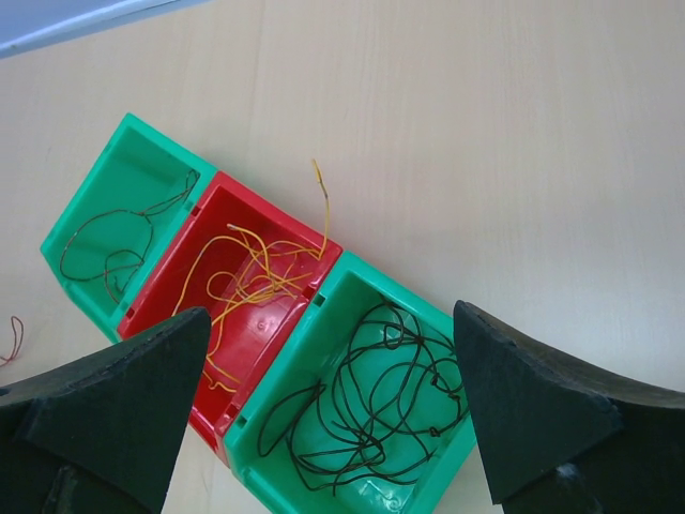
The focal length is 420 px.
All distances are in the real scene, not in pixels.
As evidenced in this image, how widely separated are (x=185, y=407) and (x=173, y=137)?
0.383 meters

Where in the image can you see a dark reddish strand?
(108, 212)

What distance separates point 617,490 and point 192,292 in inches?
12.66

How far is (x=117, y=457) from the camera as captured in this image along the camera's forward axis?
8.9cm

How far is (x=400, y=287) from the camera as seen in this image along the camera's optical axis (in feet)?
0.804

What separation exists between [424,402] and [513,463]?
0.207m

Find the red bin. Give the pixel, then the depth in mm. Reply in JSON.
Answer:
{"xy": [280, 214], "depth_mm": 284}

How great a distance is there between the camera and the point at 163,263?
30.9 cm

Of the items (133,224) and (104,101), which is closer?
(133,224)

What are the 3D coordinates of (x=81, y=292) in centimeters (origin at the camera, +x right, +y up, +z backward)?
(-23.6, -2.9, -37.6)

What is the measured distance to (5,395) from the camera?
0.072 metres

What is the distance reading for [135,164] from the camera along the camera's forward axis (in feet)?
1.244

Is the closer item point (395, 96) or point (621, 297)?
point (621, 297)

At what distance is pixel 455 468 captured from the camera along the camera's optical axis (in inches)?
8.51

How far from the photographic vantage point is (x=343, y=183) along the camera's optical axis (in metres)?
0.364

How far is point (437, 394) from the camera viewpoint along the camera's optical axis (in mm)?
296

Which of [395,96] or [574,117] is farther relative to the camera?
[395,96]

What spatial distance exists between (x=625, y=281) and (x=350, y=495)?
0.239m

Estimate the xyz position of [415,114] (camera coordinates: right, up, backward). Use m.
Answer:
(0.060, 0.123, -0.356)
